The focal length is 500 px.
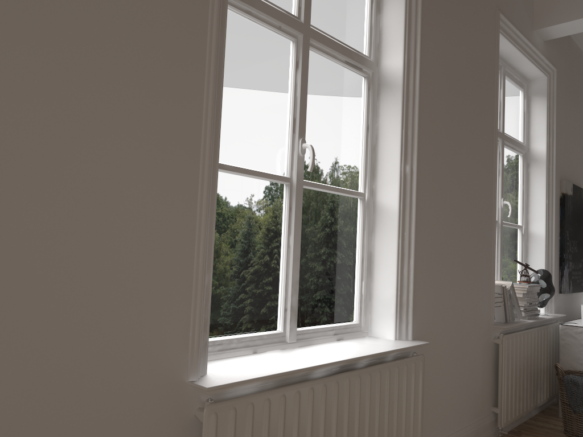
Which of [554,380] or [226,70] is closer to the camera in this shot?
[226,70]

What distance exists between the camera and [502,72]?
367 cm

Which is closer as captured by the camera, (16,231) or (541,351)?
(16,231)

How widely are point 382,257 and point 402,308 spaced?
25cm

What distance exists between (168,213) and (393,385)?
123cm

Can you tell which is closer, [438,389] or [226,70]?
[226,70]

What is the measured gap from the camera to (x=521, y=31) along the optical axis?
11.3ft

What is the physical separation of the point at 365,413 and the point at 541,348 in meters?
2.10

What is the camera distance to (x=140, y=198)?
1.31 metres

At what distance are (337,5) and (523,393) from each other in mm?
2563

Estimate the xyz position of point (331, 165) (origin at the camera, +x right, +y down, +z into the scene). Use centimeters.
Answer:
(17, -23, 223)

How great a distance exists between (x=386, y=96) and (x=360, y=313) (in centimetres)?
104

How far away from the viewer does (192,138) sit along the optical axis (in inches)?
56.4

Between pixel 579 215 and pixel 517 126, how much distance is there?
1.05m

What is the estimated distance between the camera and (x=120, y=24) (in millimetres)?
1273

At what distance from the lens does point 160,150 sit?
4.44 ft

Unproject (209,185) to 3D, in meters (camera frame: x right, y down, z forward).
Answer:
(-0.24, -0.10, 1.48)

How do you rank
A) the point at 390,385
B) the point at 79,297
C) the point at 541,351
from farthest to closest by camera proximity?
the point at 541,351 > the point at 390,385 > the point at 79,297

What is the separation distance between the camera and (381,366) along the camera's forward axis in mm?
1990

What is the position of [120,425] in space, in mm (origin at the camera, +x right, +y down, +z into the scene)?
(-426, 517, 1259)

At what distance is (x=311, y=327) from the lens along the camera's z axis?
2.10 metres

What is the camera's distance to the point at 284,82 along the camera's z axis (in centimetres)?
202

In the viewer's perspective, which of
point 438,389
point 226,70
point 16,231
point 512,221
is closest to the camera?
point 16,231
